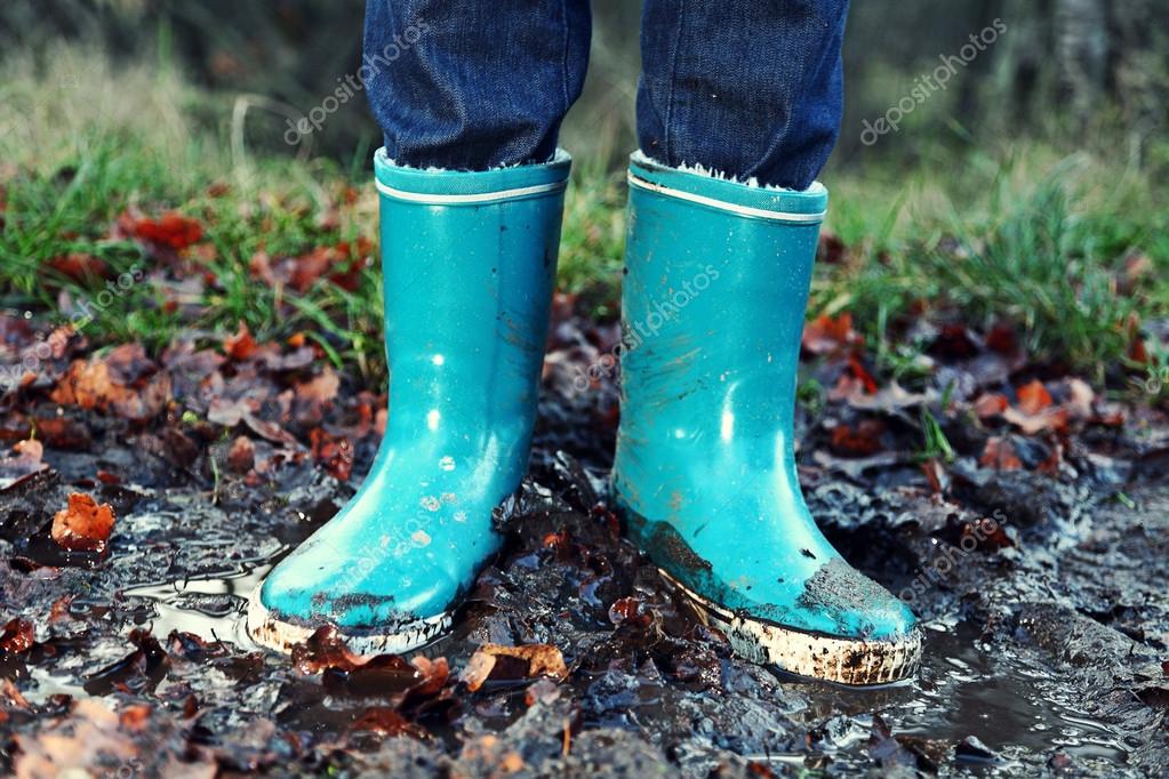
Query: Would you mind estimating how wide the teal rubber boot at (734,430) is? Measure in centimeters. Number only.
Result: 8.2
Query: Estimate how far from the lens the orange leaf at (523,653) is. Measure in centimeters. Number only.
Result: 69.2
Query: Tell me the distance from the viewpoint to the teal rubber boot at (734,430). Measure in centimeters. Number only.
Result: 75.7
Query: Along whichever side is longest, how long is the teal rubber boot at (734,430)? Measure in centimeters. Number only.
Result: 24.0
